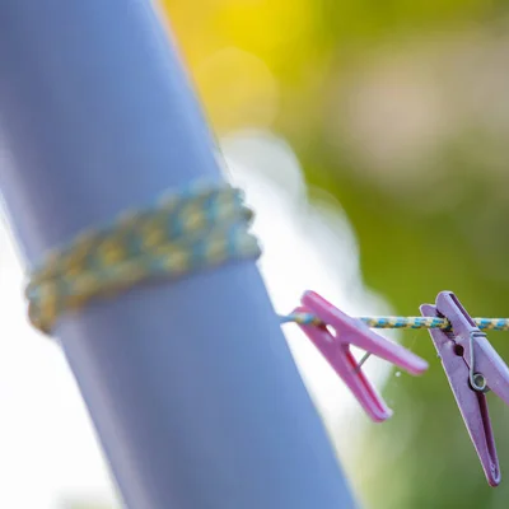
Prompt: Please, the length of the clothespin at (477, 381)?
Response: 7.1 cm

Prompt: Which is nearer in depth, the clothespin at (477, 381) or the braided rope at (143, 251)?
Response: the braided rope

